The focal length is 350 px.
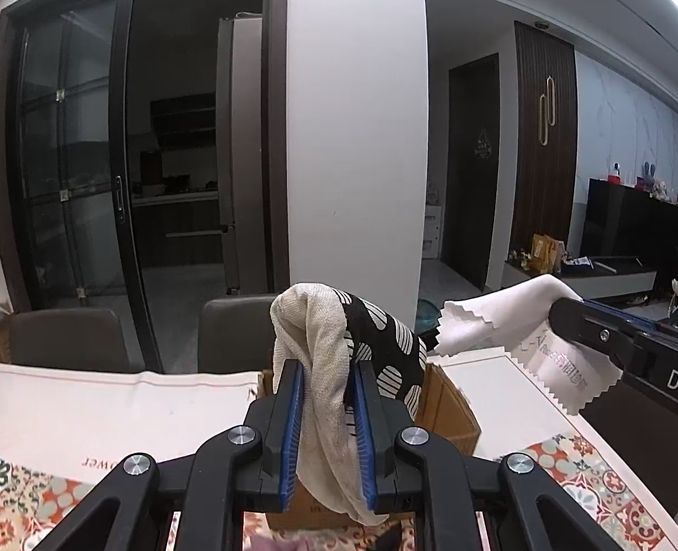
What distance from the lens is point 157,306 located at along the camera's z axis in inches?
97.94

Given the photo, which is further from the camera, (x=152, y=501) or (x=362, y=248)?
(x=362, y=248)

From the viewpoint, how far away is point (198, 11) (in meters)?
2.249

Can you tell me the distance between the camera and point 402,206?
1.446m

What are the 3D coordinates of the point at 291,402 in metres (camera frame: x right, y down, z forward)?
(-0.013, 0.036, 0.092)

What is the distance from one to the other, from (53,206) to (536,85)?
3201 millimetres

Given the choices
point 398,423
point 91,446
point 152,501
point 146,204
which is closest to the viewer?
point 152,501

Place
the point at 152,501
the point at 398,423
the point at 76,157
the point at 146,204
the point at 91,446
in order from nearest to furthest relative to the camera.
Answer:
the point at 152,501, the point at 398,423, the point at 91,446, the point at 76,157, the point at 146,204

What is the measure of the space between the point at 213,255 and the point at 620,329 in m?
3.470

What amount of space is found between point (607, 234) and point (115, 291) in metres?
3.727

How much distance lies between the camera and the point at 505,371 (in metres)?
0.652

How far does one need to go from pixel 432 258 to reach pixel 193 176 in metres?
2.747

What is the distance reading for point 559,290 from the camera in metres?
0.147

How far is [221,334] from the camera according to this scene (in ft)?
2.309

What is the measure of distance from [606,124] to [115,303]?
155.42 inches

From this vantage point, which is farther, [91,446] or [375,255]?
[375,255]

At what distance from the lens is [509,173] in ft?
7.928

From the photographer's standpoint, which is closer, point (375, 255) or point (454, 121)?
point (375, 255)

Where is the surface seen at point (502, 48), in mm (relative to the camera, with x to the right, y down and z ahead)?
(1330, -1833, 2129)

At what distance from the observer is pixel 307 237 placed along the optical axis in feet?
4.691

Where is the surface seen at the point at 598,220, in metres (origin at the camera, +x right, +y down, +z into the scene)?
(2.283, -0.495, 2.393)

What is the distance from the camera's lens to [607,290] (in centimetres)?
232.1

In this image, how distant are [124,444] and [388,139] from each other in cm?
134.6
